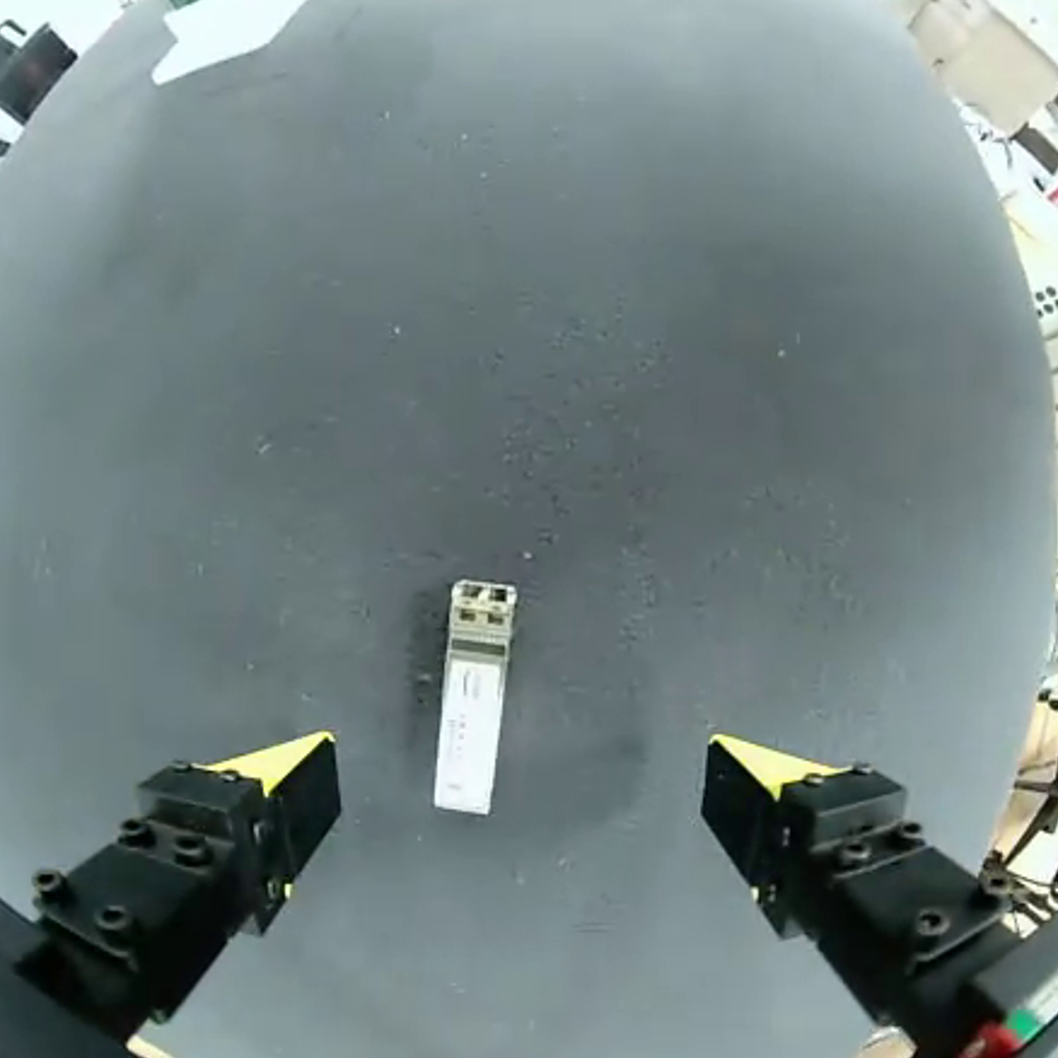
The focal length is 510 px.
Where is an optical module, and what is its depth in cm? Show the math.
Position in the image: (477, 730)
Edges: (442, 694), (502, 700)
Span in the image = √((502 − 442)² + (700 − 694)²) = 60 px
True span ≈ 1.3 cm
Depth = focal length × true span / span in the image = 510 × 1.3 / 60 = 11.1 cm
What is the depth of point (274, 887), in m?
0.068
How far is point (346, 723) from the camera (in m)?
0.115
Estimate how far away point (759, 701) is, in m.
0.113
